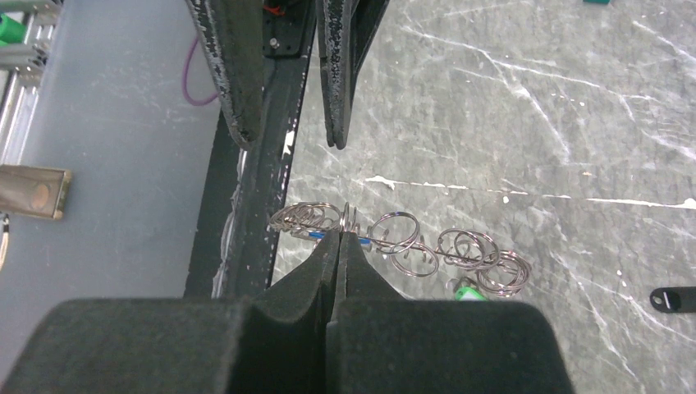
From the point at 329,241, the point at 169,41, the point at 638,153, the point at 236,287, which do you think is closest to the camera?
the point at 329,241

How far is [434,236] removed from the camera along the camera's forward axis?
1.279ft

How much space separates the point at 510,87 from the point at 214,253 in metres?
0.41

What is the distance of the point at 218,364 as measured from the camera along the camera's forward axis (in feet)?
0.10

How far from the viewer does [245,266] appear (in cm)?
44.3

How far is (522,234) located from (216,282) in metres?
0.36

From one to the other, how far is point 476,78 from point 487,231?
0.574ft

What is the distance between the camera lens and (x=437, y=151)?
0.41 meters

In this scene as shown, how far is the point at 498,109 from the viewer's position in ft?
1.29

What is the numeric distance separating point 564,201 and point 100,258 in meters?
0.60

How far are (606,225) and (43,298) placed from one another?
29.28 inches

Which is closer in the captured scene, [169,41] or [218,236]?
[218,236]

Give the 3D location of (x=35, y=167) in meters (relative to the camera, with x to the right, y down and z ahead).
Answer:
(-0.509, -0.044, 0.562)

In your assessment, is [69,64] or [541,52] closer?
[541,52]

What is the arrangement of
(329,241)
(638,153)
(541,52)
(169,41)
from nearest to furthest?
(329,241), (638,153), (541,52), (169,41)

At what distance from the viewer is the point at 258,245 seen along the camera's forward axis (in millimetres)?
444

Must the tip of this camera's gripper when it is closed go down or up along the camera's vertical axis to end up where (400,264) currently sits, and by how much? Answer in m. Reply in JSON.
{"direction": "down", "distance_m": 0.058}

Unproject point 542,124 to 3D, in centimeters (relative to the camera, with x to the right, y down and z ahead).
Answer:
(20.1, -7.6, 37.9)

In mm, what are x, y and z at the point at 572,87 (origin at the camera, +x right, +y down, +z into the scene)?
(233, -115, 377)

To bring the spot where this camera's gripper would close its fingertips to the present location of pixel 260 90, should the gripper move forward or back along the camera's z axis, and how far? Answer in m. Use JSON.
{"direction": "back", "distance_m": 0.029}

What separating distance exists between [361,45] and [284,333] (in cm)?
11.2

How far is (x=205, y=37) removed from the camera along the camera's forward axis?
98 mm

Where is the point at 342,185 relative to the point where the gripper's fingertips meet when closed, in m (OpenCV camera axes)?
(-0.008, -0.030, 0.280)

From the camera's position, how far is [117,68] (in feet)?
1.86

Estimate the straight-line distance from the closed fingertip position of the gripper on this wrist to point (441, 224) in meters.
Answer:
0.26

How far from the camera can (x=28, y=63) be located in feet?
1.98

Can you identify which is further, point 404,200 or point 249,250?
point 249,250
